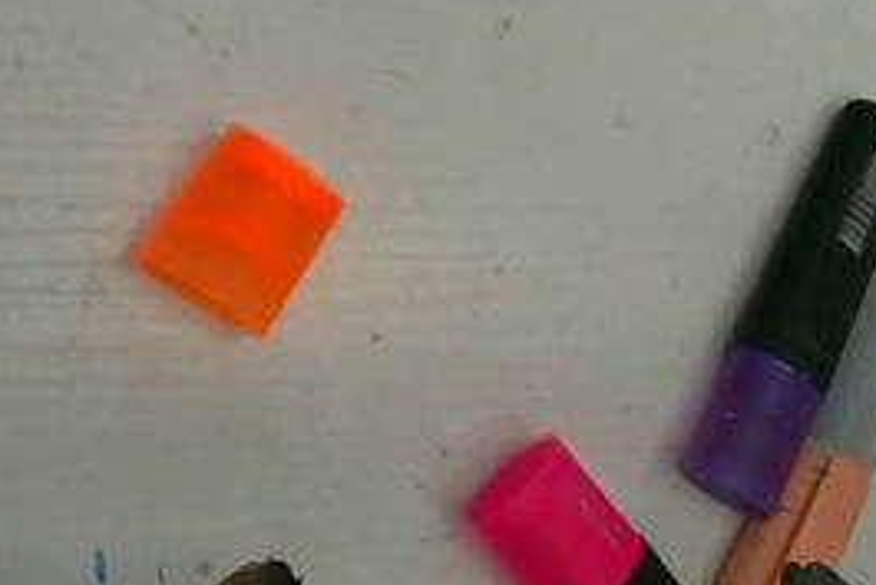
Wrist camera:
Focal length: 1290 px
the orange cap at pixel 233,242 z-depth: 0.230 m
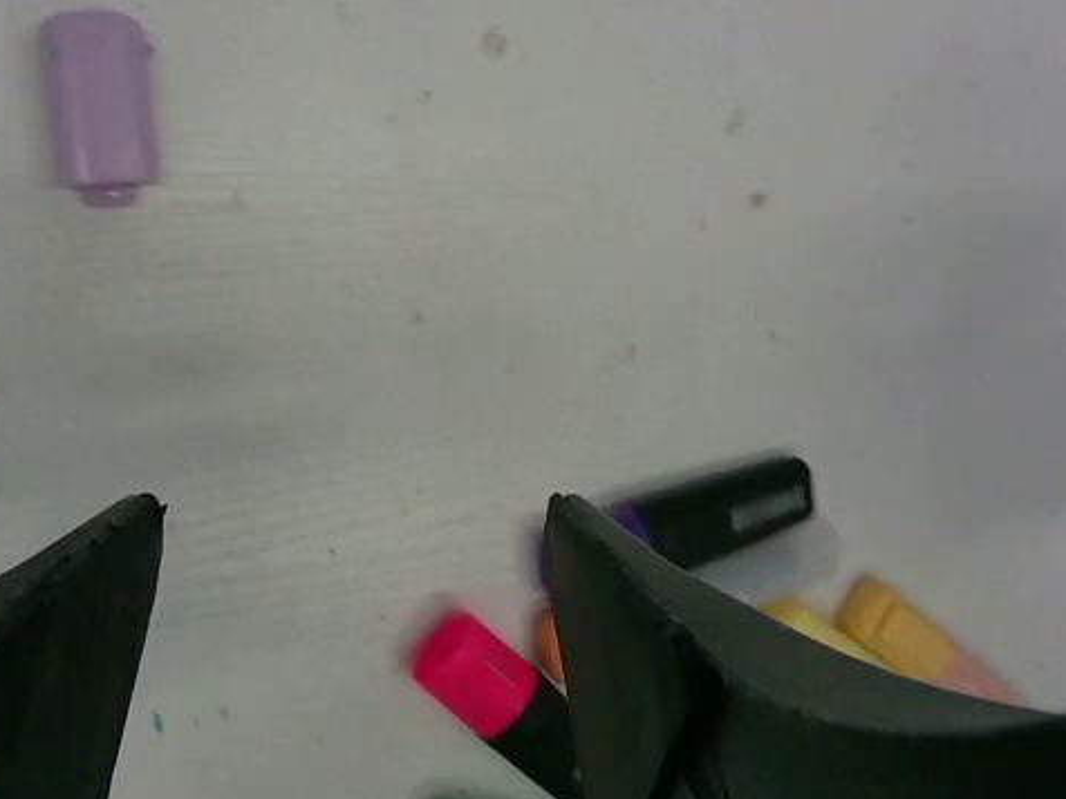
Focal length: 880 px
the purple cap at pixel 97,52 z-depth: 0.199 m
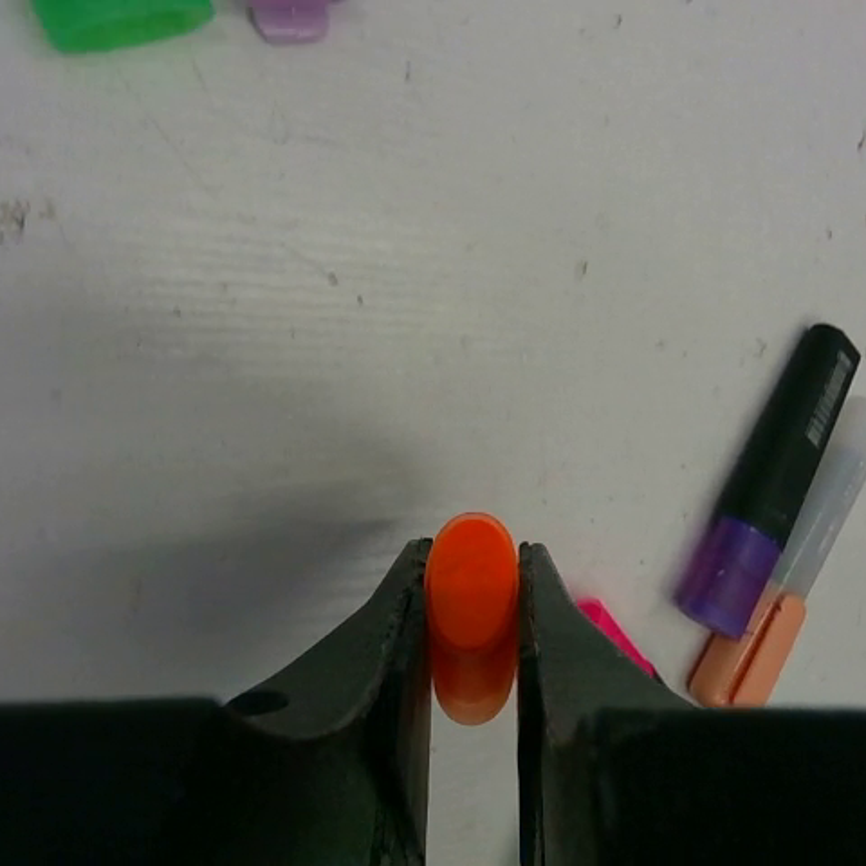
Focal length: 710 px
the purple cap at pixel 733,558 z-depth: 0.211 m
